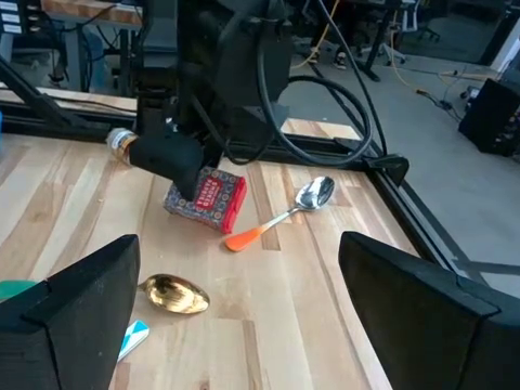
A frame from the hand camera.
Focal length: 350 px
left or right of the jaws: the orange-handled spoon at 314,195
Format: JSON
Answer:
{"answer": "right"}
Along the approach direction, how far is the orange-handled spoon at 314,195 past the fingertips (cm)? Format: JSON
Answer:
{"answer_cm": 35.7}
